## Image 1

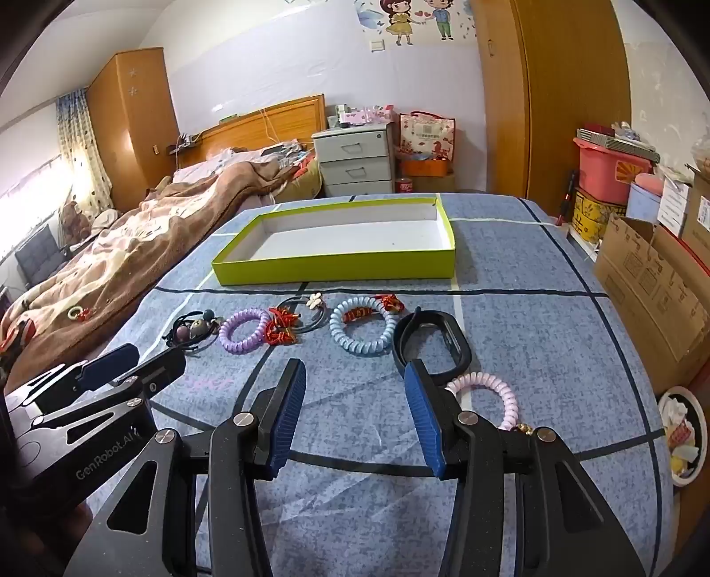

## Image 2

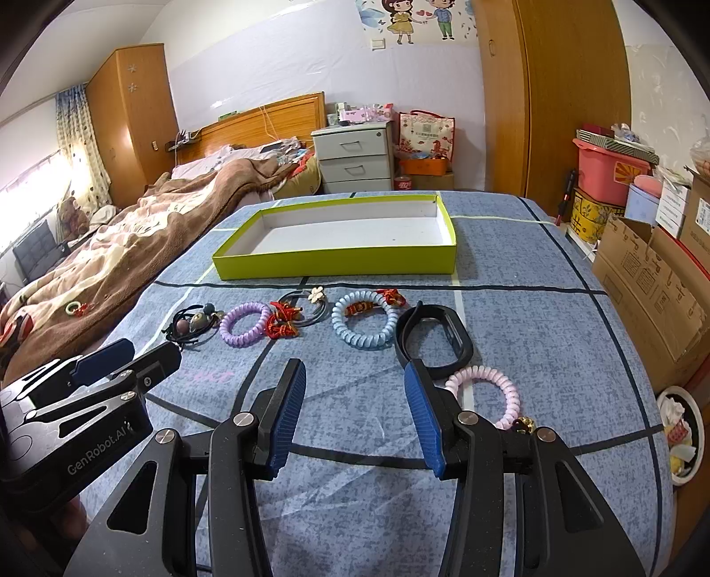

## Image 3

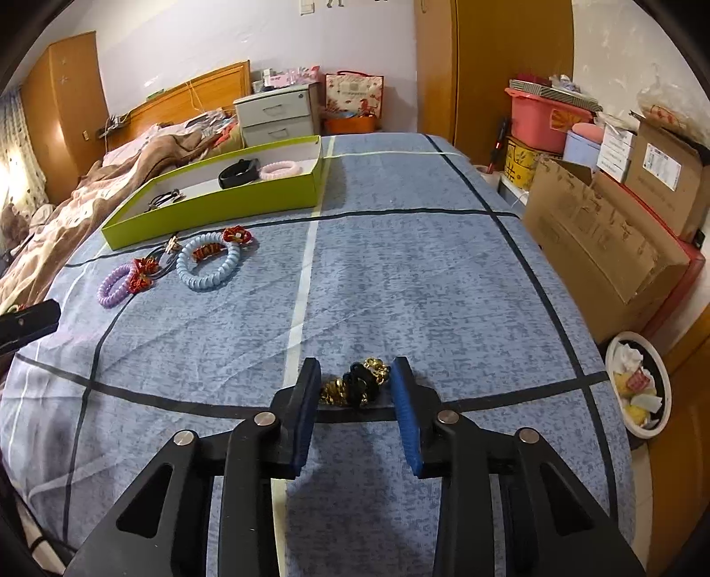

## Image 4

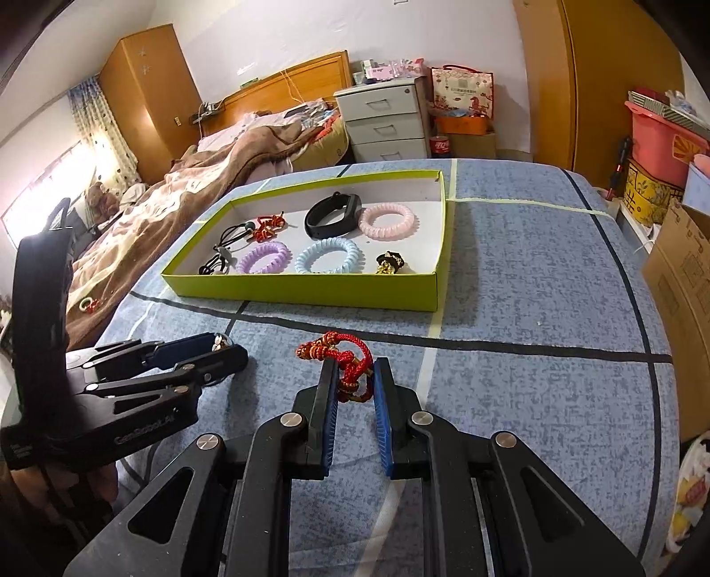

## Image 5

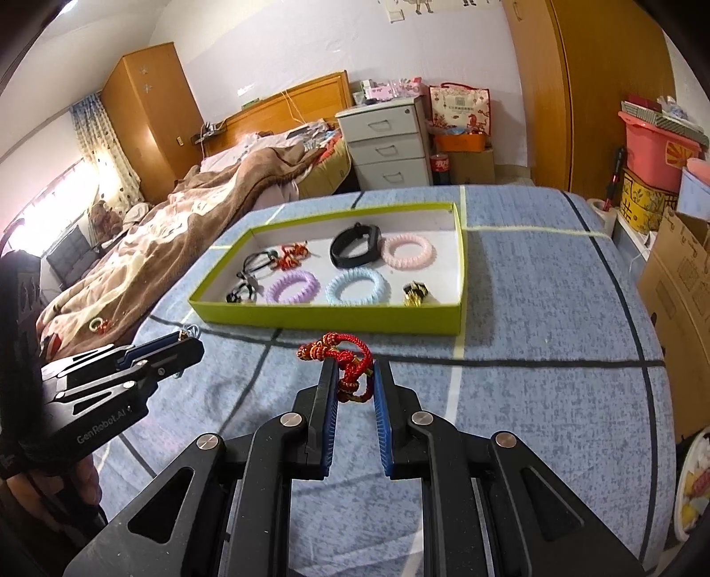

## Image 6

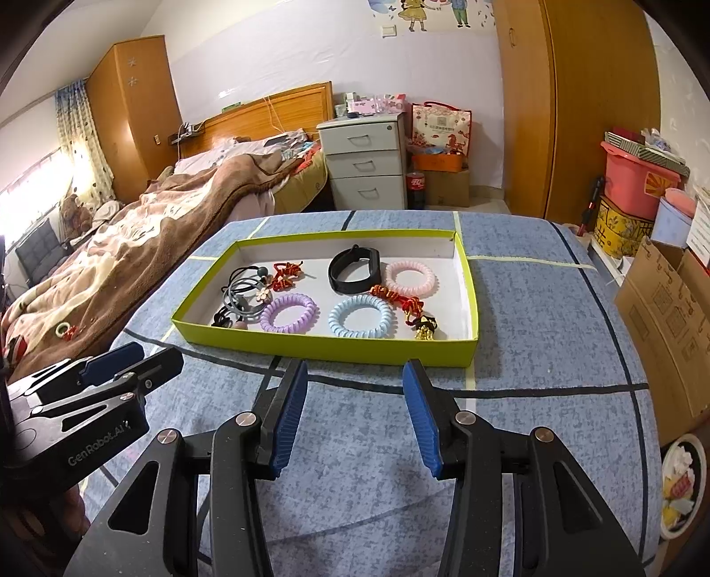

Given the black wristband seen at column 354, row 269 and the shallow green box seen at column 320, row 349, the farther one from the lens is the black wristband.
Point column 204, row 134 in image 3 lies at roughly 1156 mm from the camera.
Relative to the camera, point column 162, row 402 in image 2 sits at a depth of 174 mm.
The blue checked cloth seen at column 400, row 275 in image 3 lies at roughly 168 mm from the camera.
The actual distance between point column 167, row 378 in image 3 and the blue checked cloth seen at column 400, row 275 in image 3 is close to 154 mm.
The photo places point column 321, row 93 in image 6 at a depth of 1320 mm.
